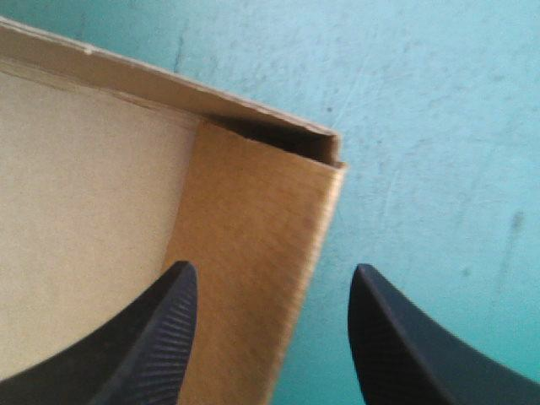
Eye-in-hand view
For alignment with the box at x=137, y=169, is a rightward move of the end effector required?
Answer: no
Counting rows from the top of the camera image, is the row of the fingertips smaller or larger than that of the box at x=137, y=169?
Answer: larger
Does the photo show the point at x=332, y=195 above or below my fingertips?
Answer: above
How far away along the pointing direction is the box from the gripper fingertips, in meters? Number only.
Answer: 0.096
